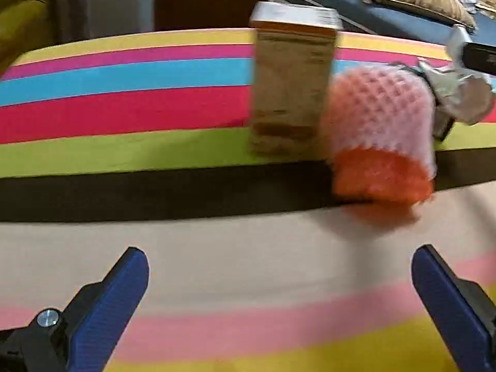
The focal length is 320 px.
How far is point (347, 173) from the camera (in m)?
0.195
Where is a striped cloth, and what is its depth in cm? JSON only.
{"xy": [280, 359], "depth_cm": 13.0}
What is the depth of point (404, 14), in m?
1.189
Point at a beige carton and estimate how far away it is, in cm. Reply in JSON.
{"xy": [294, 38], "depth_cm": 17.6}
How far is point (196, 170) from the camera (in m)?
0.214
